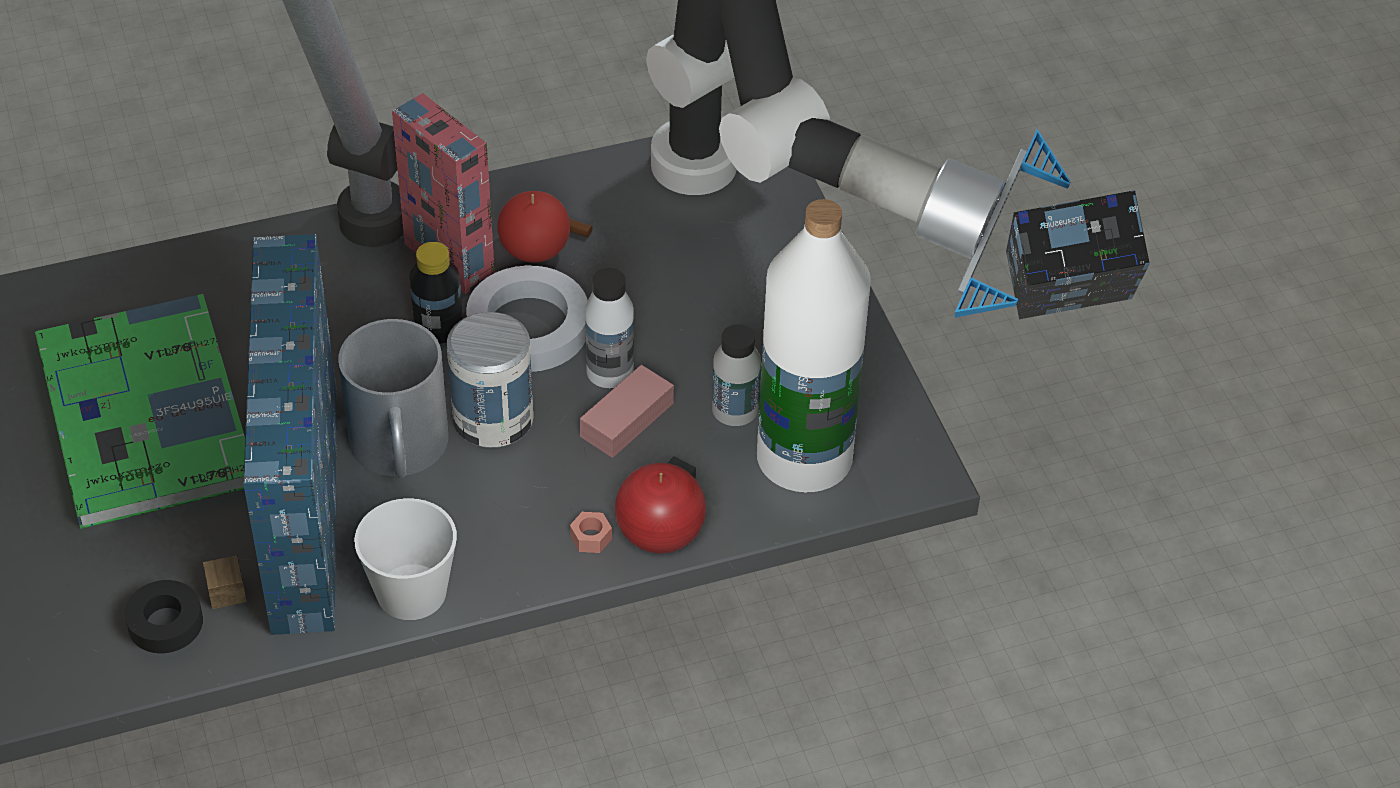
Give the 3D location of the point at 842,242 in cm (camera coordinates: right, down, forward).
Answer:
(11.8, -12.6, 209.4)

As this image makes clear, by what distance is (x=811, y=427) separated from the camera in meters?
2.212

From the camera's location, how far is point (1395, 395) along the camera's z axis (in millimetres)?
3285

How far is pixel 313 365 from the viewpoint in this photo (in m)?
2.094

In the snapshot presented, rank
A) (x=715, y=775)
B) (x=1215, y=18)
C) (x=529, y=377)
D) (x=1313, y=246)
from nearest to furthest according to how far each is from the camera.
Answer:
(x=529, y=377)
(x=715, y=775)
(x=1313, y=246)
(x=1215, y=18)

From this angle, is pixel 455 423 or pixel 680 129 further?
pixel 680 129

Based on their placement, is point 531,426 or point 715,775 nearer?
point 531,426

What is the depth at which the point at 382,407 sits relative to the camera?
2212 mm

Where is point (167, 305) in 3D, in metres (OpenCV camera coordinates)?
(-0.504, -0.084, 2.392)

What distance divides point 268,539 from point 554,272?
0.478 metres

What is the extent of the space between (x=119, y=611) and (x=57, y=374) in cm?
27.3

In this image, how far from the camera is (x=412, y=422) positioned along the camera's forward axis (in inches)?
87.95

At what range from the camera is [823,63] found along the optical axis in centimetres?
369.2

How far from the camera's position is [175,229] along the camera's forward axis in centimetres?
344.1

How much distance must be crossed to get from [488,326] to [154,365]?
0.330m

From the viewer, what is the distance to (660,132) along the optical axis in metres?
2.539

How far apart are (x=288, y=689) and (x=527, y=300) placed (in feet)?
1.558
